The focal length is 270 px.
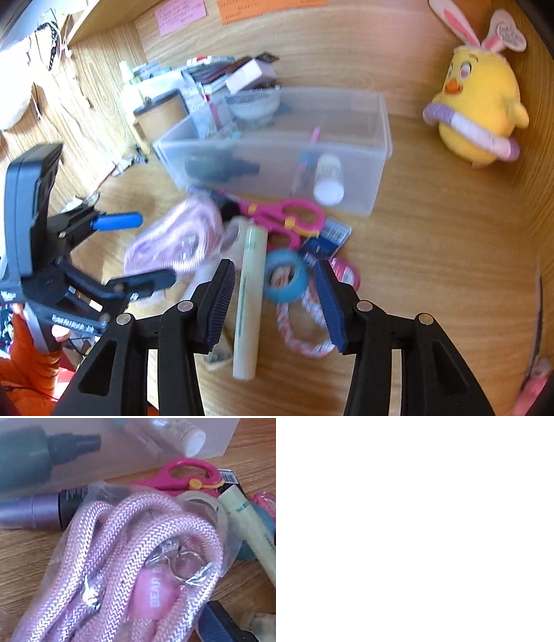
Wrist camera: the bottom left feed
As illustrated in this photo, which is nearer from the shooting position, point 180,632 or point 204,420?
point 180,632

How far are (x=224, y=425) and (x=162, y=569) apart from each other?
158 millimetres

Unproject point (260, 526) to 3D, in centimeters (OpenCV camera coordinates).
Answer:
(7.3, -0.2, 14.5)

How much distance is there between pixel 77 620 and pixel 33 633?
0.02 metres

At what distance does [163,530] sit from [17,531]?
0.10m

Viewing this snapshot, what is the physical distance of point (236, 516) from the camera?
148mm

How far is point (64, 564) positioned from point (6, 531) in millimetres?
69

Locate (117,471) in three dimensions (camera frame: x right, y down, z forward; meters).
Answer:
(-0.015, -0.045, 0.199)

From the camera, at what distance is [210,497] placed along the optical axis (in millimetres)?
152

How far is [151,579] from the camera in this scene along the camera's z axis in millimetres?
118

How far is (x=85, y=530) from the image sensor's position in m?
0.12

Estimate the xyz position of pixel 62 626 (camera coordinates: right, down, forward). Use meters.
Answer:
(-0.033, 0.043, 0.108)

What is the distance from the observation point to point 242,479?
0.23 m

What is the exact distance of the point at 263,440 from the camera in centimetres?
29.4

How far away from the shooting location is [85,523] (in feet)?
0.41

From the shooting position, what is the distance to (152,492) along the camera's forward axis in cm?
13.8

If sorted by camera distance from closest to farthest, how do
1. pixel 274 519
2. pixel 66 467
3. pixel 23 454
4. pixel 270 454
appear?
pixel 23 454 < pixel 66 467 < pixel 274 519 < pixel 270 454

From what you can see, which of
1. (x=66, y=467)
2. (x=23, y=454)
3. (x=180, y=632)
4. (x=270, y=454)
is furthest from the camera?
(x=270, y=454)

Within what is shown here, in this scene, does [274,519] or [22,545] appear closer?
[22,545]

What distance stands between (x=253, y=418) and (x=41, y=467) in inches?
12.24

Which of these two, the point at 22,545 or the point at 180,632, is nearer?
the point at 180,632

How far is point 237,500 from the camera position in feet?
0.48

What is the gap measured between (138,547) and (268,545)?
0.08 metres
